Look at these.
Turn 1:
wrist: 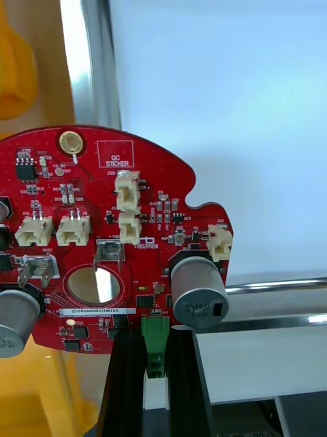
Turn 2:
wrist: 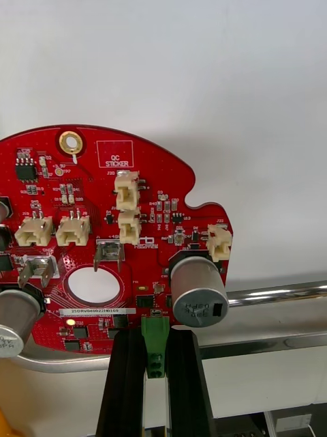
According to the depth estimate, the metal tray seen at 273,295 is 16.9 cm from the camera.
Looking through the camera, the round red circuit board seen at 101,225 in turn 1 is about 9.2 cm away.
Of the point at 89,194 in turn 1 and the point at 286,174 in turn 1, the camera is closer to the point at 89,194 in turn 1.
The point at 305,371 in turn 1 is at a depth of 27.1 cm.
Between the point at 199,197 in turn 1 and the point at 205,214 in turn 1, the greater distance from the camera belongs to the point at 199,197 in turn 1.
